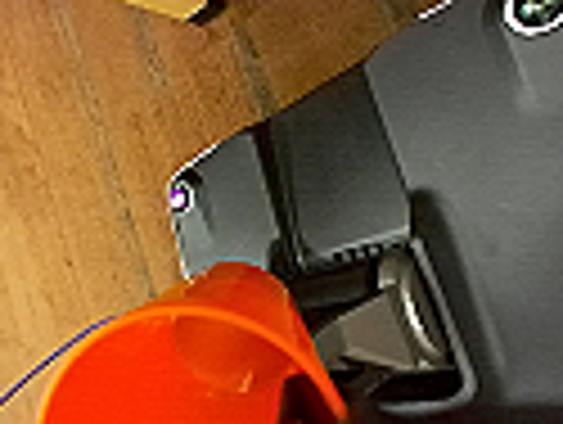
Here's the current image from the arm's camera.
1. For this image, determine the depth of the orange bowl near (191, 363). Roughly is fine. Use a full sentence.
The depth of the orange bowl near (191, 363) is 17 cm.
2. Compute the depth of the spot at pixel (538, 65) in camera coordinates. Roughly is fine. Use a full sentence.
The camera is separated from the spot at pixel (538, 65) by 41 cm.
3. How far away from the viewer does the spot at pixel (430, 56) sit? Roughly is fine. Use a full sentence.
The range from the camera to the spot at pixel (430, 56) is 46 cm.
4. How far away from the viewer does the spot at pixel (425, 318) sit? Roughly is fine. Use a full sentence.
The picture puts the spot at pixel (425, 318) at a depth of 42 cm.
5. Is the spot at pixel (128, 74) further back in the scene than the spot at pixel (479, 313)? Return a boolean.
true
